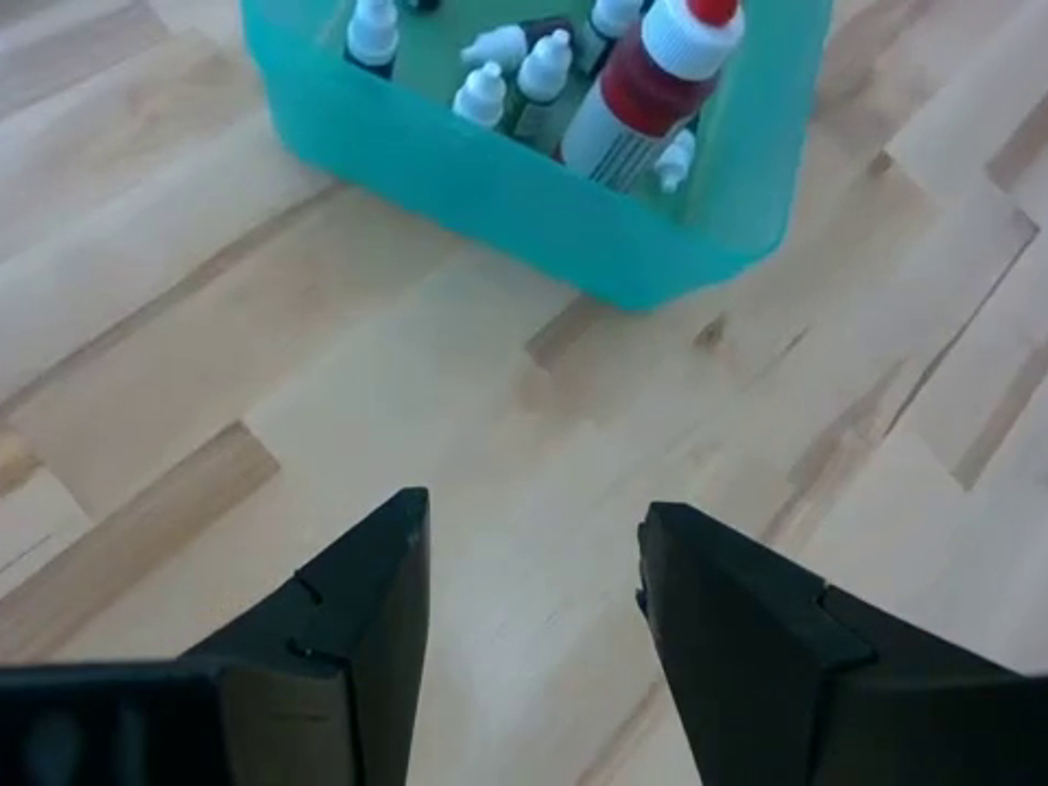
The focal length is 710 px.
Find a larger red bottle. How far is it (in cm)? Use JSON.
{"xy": [656, 84], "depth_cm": 21.8}
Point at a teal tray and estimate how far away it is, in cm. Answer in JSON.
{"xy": [636, 247], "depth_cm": 23.5}
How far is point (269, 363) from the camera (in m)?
0.24
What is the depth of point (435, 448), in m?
0.25
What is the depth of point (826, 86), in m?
0.35
